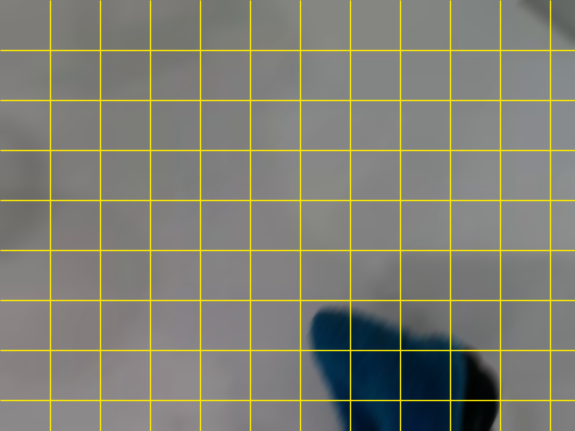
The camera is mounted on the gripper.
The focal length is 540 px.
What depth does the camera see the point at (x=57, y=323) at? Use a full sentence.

The point at (x=57, y=323) lies at roughly 21.3 centimeters from the camera.

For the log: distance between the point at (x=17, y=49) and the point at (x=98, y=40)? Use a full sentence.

The estimated distance from the point at (x=98, y=40) to the point at (x=17, y=49) is 3.6 centimeters.

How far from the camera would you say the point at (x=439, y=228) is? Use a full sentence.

The z-distance from the camera to the point at (x=439, y=228) is 23.2 centimeters.

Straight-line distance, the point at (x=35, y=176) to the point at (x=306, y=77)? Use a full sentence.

The segment joining the point at (x=35, y=176) and the point at (x=306, y=77) has a length of 12.7 centimeters.

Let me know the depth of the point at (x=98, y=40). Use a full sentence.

Measured from the camera, the point at (x=98, y=40) is 25.4 centimeters away.

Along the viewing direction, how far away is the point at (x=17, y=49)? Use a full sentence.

Seen from the camera, the point at (x=17, y=49) lies at a depth of 25.1 centimeters.

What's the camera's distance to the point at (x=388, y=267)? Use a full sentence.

The point at (x=388, y=267) has a depth from the camera of 22.3 centimeters.

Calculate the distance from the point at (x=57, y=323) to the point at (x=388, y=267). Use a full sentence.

A string stretched from the point at (x=57, y=323) to the point at (x=388, y=267) would measure 13.2 centimeters.

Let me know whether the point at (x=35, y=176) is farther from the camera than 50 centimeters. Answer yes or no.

No.

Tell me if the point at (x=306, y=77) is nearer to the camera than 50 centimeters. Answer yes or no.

Yes.

